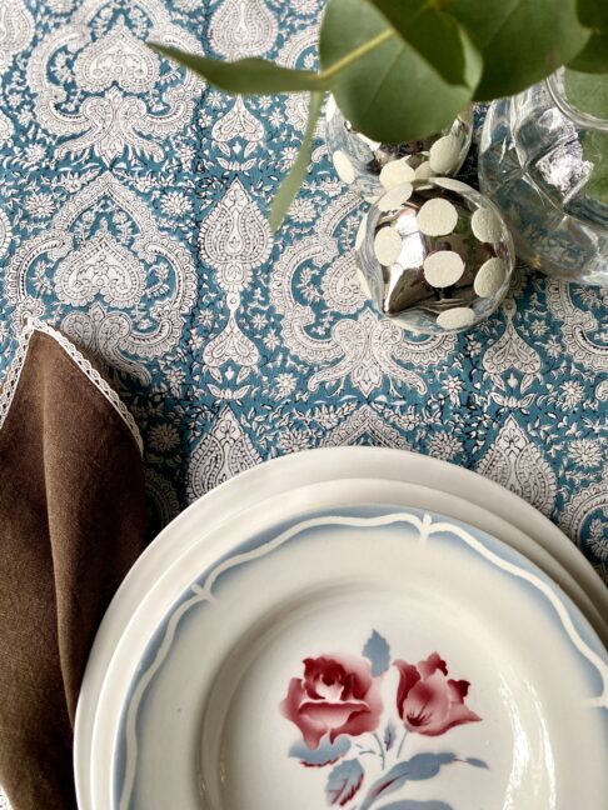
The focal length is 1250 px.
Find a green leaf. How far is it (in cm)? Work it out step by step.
Position in the image: (244, 74)
Opposite edges: (150, 46), (322, 88)
Size in the image = sqrt((322 - 150)**2 + (88 - 46)**2) = 177 px
Physical size ~ 6.8 cm
Depth = focal length * physical size / size in the image = 1250 * 6.8 / 177 = 48.0 cm
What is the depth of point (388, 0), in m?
0.483
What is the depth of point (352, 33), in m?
0.501
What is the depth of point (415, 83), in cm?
50.0
